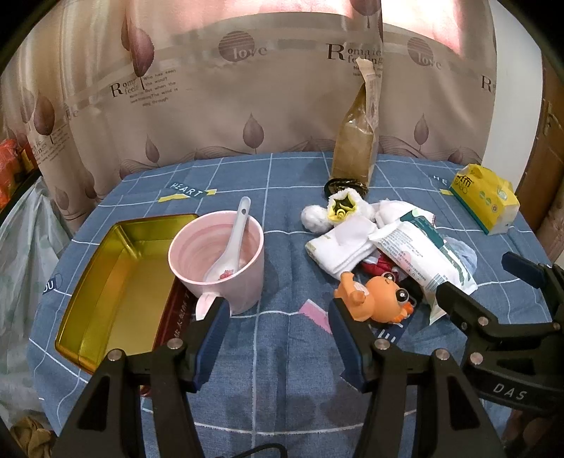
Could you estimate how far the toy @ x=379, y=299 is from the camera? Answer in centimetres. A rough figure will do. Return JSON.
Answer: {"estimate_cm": 18}
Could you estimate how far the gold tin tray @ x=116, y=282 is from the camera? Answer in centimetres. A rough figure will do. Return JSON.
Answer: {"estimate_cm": 26}
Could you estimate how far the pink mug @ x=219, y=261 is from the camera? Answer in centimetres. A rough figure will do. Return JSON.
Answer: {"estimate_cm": 24}
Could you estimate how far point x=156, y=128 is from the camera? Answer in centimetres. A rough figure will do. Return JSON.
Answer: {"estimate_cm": 43}
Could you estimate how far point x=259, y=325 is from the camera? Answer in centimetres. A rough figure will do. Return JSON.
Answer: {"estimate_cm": 21}
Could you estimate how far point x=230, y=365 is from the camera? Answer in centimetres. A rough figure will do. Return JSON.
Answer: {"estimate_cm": 18}
